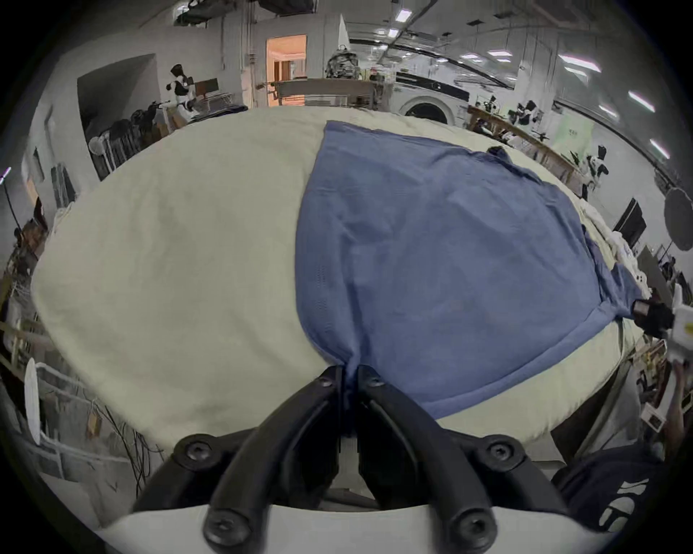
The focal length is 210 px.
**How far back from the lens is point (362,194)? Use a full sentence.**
Point (362,194) lies at roughly 8.7 inches from the camera.

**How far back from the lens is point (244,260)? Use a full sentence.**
Point (244,260) lies at roughly 6.3 inches from the camera.

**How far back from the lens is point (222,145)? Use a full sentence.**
Point (222,145) lies at roughly 12.1 inches from the camera.

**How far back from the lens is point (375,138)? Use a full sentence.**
Point (375,138) lies at roughly 12.8 inches from the camera.

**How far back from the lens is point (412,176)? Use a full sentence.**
Point (412,176) lies at roughly 10.1 inches from the camera.

